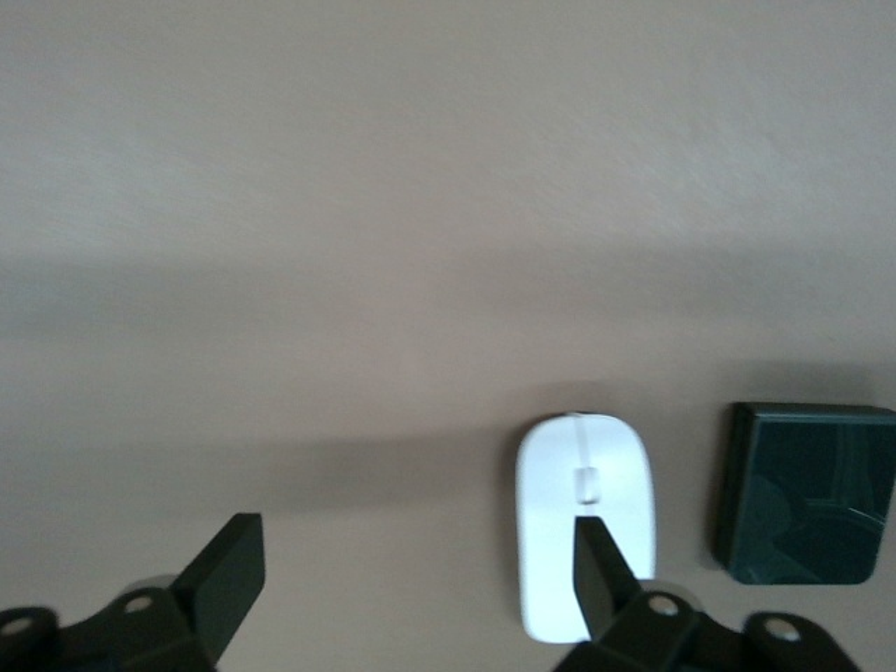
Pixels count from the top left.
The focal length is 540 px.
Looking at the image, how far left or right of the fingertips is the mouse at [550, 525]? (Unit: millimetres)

right by 51 mm

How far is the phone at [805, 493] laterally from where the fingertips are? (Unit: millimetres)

right by 167 mm

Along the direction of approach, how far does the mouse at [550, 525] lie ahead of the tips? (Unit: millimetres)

59 mm

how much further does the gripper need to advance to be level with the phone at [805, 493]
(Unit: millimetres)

74 mm

